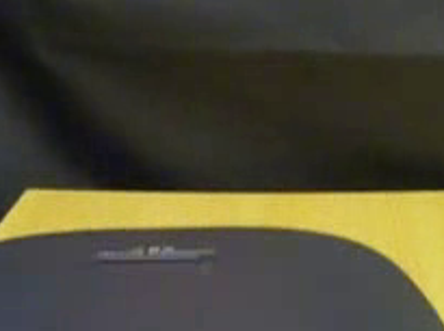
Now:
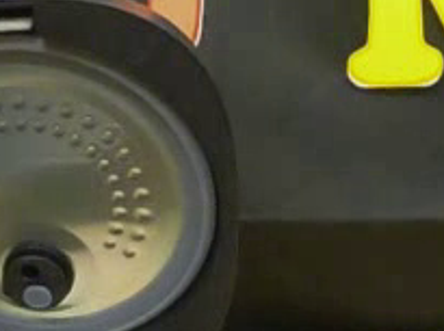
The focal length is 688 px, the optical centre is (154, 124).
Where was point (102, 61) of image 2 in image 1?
moved
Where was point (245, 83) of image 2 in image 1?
out of view
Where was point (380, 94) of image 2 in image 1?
out of view
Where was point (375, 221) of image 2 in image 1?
out of view
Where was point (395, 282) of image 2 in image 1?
out of view
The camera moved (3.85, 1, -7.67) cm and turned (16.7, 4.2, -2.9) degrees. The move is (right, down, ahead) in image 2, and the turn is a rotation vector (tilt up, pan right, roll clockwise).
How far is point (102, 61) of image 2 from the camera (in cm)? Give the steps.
Match in image 1: it moved, so can't triangulate
Depth by eye: about 29.5 cm
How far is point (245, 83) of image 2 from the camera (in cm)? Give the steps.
Match in image 1: out of view, so can't triangulate
Depth by eye: about 74.5 cm
